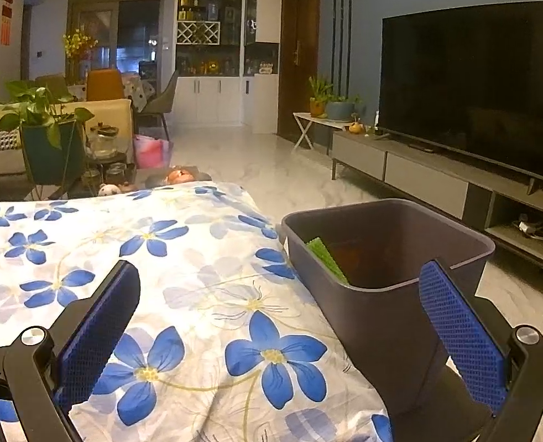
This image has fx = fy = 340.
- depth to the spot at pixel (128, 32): 4.254 metres
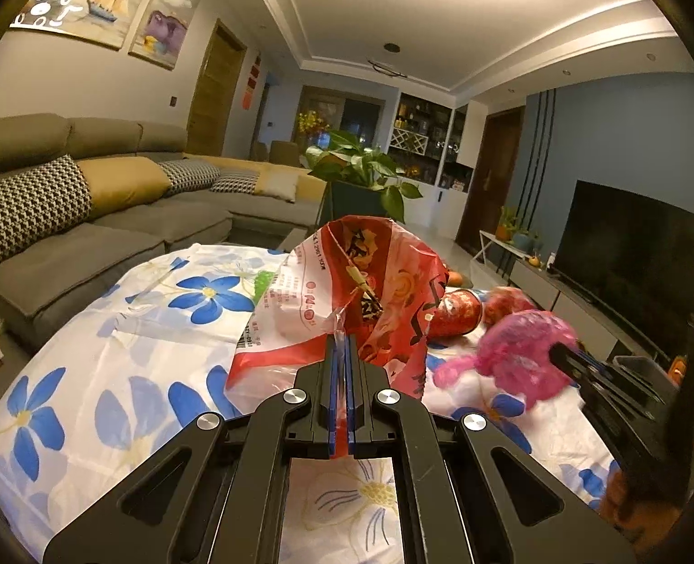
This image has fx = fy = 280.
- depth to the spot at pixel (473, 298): 0.336 metres
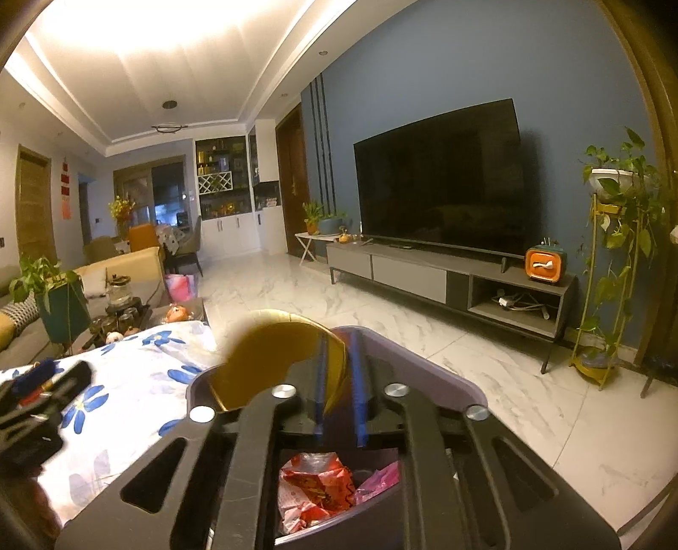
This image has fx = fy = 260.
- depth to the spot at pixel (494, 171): 1.140 metres
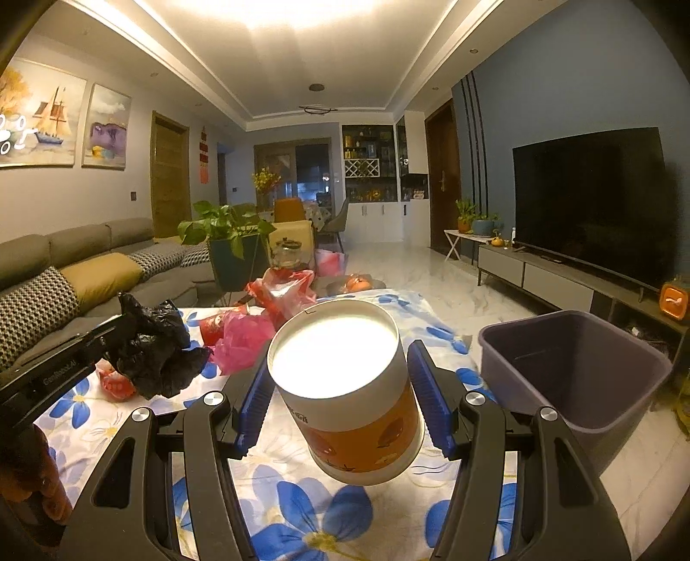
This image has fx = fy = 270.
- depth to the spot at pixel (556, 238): 1.462 metres
